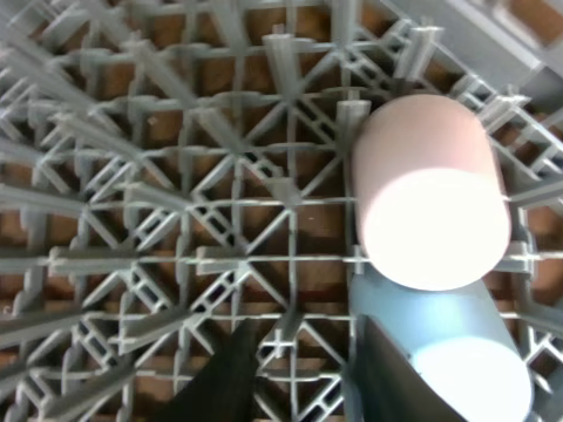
**Between the surface at (43, 106) and the surface at (201, 338), what's the distance? No need to be exact.**
202mm.

**What depth does the camera see the surface at (290, 72) at? No need to be exact.**
224mm.

**What's the spatial distance between the surface at (2, 333) and the surface at (24, 198)? No need to be exact.**
72mm.

**how far the surface at (290, 72) from the surface at (248, 100)
No need to be exact.**
53mm.

**How much larger is the depth of the surface at (248, 100) than that of the surface at (24, 198)? No need to be exact.**
49mm.

**which one closer to camera, the surface at (392, 81) or the surface at (2, 333)?**
The surface at (2, 333).

**Tell me how far into the scene the surface at (201, 338) sits, measured from the camera. No need to be exact.**
253mm.

